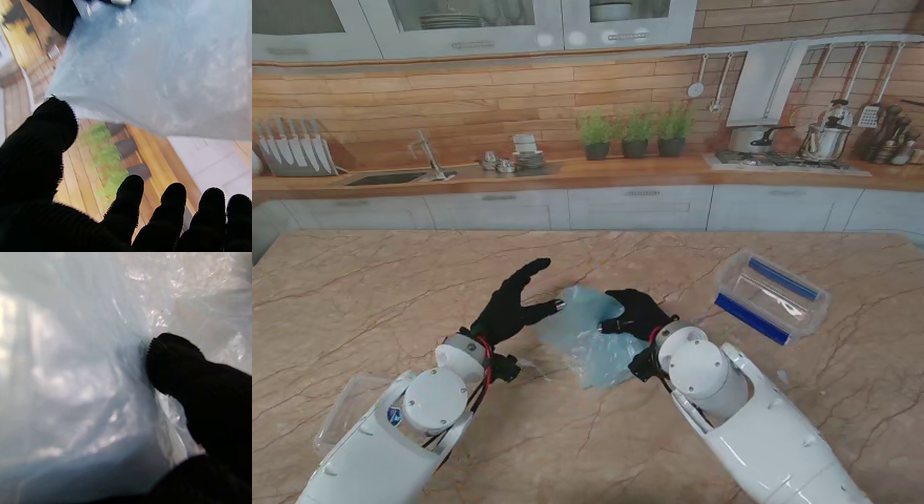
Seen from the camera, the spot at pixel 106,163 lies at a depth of 50 centimeters.
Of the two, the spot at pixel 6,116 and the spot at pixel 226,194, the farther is the spot at pixel 6,116.
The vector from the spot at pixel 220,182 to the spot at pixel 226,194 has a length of 3 centimeters.
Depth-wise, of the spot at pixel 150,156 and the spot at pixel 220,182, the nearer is the spot at pixel 220,182.
